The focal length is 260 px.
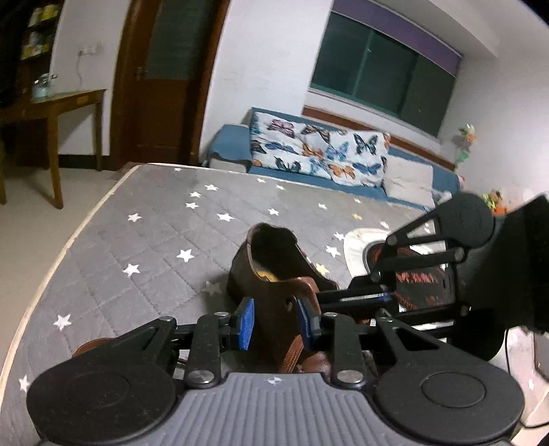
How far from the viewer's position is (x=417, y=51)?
2.062m

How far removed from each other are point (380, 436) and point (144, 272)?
30.6 cm

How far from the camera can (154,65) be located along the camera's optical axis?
1.684 metres

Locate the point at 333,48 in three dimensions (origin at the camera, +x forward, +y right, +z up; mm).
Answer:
(2103, 616, 2075)

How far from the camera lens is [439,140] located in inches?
105.35

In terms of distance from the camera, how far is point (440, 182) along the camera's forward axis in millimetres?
2155

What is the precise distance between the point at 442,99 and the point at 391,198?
2.041 metres

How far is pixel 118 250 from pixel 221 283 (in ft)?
0.496

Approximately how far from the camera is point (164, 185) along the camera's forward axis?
18.92 inches

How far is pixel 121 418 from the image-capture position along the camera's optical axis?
42mm

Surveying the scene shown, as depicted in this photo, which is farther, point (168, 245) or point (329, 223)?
point (329, 223)

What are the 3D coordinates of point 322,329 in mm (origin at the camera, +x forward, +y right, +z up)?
(99, 19, -36)

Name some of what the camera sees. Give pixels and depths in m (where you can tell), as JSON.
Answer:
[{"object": "brown leather shoe", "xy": [274, 254], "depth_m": 0.290}, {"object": "grey star-print mattress", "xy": [155, 233], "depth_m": 0.350}, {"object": "sofa", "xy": [325, 161], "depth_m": 1.848}, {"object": "wooden table", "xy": [58, 103]}]

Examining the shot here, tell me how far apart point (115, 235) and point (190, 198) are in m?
0.173

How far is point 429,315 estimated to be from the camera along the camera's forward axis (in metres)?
0.152

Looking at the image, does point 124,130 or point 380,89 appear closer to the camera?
point 124,130

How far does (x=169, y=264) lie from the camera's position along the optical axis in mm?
306

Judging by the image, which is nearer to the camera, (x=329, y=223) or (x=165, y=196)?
(x=165, y=196)
